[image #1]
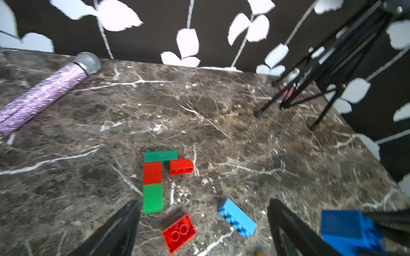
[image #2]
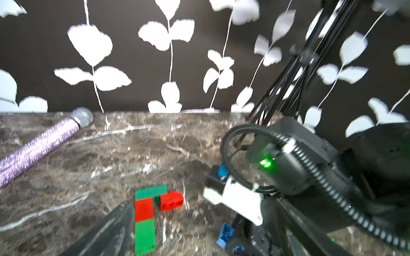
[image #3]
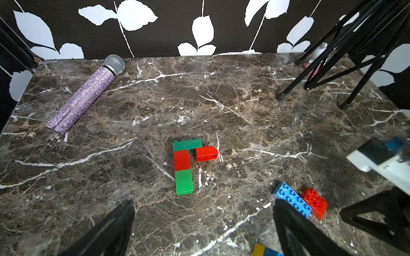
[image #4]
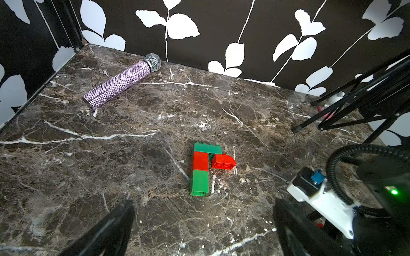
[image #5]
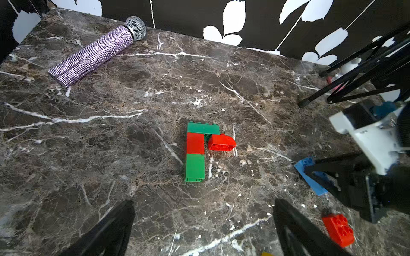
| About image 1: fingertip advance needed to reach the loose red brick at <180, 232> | 7 centimeters |
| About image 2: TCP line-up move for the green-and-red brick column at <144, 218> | Left by 10 centimeters, then down by 18 centimeters |
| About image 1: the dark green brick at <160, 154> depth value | 29 centimeters |
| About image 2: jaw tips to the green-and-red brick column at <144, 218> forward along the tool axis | 10 centimeters |
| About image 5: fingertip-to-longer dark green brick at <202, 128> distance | 19 centimeters |
